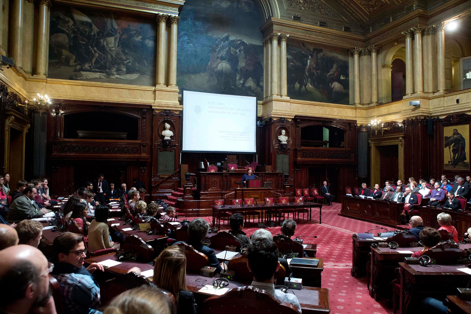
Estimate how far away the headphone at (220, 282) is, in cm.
274.0
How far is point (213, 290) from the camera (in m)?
2.611
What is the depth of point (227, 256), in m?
3.625
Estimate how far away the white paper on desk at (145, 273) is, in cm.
290.2
